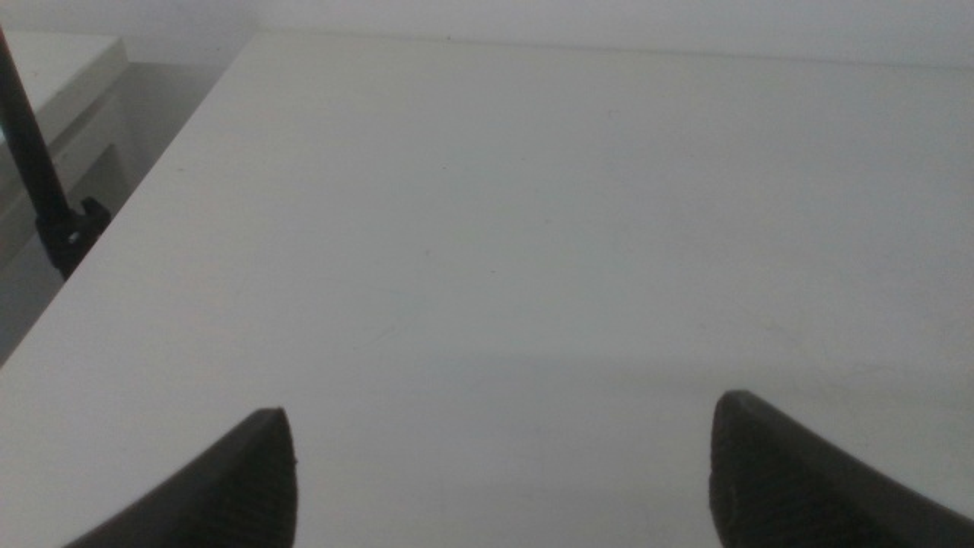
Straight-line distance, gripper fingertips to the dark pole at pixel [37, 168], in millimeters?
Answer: 438 millimeters away.
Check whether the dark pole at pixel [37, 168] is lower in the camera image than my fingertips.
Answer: No.
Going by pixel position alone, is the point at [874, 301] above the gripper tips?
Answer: Yes.
